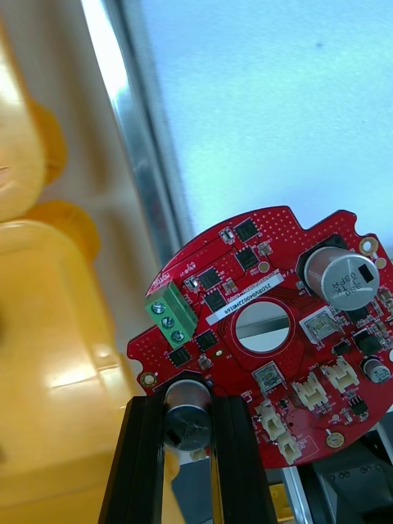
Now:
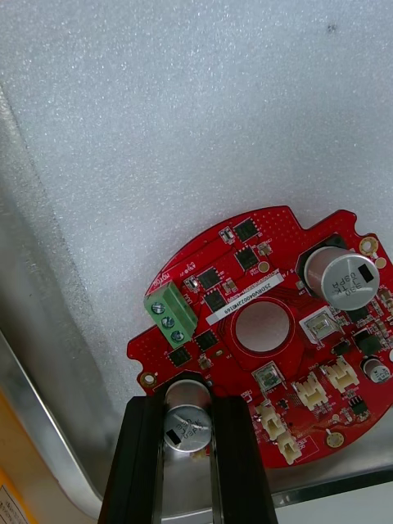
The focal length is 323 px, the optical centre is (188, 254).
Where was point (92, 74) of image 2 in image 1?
[200, 66]
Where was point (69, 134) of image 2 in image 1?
[185, 97]
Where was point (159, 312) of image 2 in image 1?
moved
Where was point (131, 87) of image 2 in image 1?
[218, 73]
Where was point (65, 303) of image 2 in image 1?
[171, 195]
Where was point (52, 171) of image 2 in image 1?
[174, 117]
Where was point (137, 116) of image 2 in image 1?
[220, 88]
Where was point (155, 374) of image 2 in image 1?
moved
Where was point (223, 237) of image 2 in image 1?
moved
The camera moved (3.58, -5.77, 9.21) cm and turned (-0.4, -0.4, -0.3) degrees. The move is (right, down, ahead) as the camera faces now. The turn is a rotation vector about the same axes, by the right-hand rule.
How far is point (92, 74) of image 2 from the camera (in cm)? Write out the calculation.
In image 1: (200, 66)
Lens distortion: small
Without the rotation = (200, 66) rotated by (0.4, 0.4, 0.3) degrees = (203, 63)
Shift in x = 203 − 92 = 111 px
Pixels from centre = 203 − 188 = 15 px
Depth = (focal length × move right − pixels from centre × move ahead) / shift = (323 × 3.58 − 15 × 9.21) / 111 = (1156.34 − 138.15) / 111 = 1018.19 / 111 = 9.2 cm
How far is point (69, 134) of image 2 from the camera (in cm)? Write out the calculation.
In image 1: (185, 97)
Lens distortion: small
Without the rotation = (185, 97) rotated by (0.4, 0.4, 0.3) degrees = (188, 94)
Shift in x = 188 − 69 = 119 px
Pixels from centre = 188 − 188 = 0 px
Depth = (focal length × move right − pixels from centre × move ahead) / shift = (323 × 3.58 − 0 × 9.21) / 119 = (1156.34 − 0) / 119 = 1156.34 / 119 = 9.7 cm
